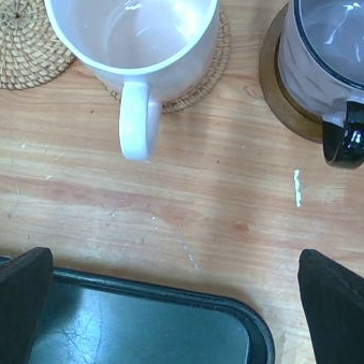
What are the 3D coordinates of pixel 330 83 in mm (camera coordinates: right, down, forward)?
(74, -49, 208)

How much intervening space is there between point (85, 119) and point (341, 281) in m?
0.241

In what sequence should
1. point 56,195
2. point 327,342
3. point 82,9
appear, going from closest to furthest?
1. point 327,342
2. point 82,9
3. point 56,195

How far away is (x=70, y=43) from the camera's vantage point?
21.0 cm

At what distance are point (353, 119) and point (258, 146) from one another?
0.095 m

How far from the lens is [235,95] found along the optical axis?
0.982 feet

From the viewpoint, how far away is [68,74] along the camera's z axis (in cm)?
31.2

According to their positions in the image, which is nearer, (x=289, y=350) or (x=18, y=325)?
(x=18, y=325)

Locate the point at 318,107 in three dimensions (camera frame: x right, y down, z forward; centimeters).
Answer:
(8.4, -4.5, 25.7)

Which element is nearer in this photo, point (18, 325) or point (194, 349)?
point (18, 325)

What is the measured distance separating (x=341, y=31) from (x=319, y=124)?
2.48 inches

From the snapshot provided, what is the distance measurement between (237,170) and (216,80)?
6.4cm

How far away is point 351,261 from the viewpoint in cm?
28.6

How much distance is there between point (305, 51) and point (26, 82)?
0.666ft

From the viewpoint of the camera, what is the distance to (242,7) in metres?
0.301

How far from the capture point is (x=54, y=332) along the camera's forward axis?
30.2 centimetres

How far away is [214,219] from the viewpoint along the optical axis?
0.297m

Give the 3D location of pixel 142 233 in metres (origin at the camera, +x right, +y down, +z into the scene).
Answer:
(-0.029, 0.037, 0.301)

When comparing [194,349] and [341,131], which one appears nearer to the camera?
[341,131]

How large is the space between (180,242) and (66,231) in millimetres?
85

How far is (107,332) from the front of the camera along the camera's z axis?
0.299 metres

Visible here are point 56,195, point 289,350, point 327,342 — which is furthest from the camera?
point 56,195

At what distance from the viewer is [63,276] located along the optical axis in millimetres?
283
